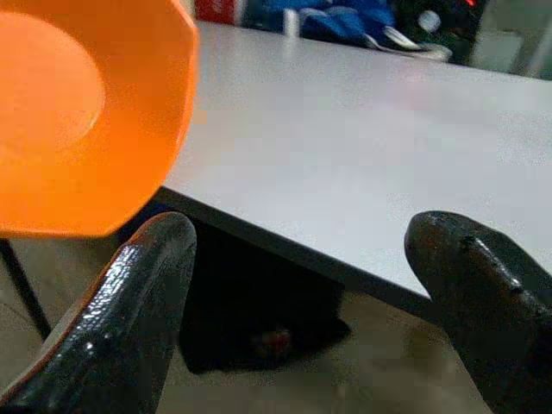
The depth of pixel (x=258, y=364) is 841 mm.
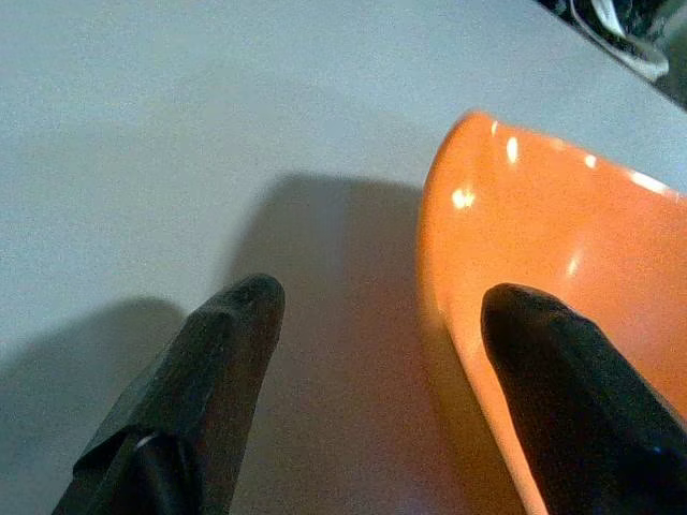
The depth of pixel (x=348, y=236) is 164 mm.
